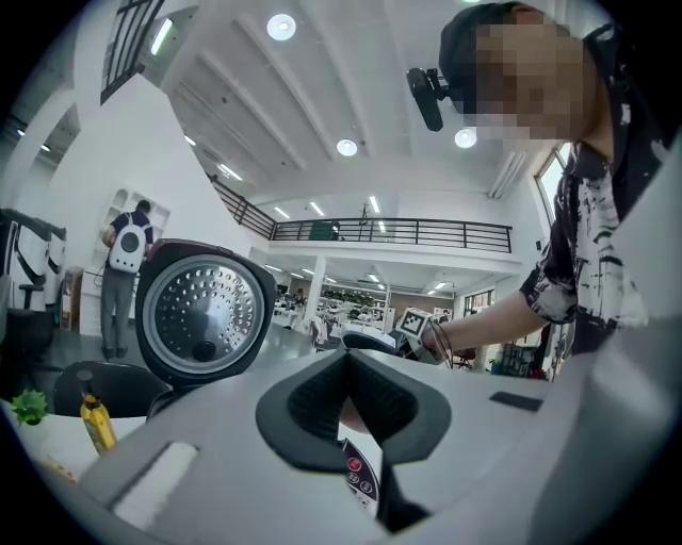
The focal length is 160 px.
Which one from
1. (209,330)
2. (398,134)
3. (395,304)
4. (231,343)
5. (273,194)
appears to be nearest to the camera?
(209,330)

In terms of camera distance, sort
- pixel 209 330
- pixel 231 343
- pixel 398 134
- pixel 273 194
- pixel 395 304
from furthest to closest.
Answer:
pixel 395 304 > pixel 273 194 > pixel 398 134 > pixel 231 343 > pixel 209 330

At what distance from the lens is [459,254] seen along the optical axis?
3385 millimetres

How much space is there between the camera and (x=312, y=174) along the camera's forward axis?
5935 millimetres

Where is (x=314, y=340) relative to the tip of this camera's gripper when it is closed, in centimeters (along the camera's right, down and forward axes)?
(-42.3, 99.6, 215.9)

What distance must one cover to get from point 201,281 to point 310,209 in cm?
837.0

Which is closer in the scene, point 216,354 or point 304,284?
point 216,354

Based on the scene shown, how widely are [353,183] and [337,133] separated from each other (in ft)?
5.982

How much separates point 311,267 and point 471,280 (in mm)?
6494

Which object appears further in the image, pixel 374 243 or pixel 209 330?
pixel 374 243

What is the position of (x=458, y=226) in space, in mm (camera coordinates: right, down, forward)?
(3133, -1189, 3721)

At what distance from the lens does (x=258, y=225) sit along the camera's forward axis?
5.370m

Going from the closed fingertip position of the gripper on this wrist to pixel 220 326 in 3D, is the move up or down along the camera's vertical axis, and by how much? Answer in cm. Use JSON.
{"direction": "down", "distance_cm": 6.0}

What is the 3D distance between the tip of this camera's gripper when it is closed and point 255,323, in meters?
0.304

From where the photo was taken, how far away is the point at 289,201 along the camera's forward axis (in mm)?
7405

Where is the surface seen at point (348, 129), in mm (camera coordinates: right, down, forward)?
(202, -4550, 4204)

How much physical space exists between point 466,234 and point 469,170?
244.7 centimetres

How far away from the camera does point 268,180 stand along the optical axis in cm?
682.1

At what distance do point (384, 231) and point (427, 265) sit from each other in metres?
1.564

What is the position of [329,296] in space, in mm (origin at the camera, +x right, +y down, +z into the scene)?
(-374, 769, 4611)

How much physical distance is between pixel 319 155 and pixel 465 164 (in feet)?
17.222

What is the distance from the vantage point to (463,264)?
11.049 feet

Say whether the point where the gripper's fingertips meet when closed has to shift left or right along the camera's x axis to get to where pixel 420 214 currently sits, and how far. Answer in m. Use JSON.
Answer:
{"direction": "right", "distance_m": 2.239}

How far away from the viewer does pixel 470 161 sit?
384.5 centimetres

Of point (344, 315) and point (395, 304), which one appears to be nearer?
point (344, 315)

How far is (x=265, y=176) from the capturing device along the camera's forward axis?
21.426ft

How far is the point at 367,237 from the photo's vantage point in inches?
202.21
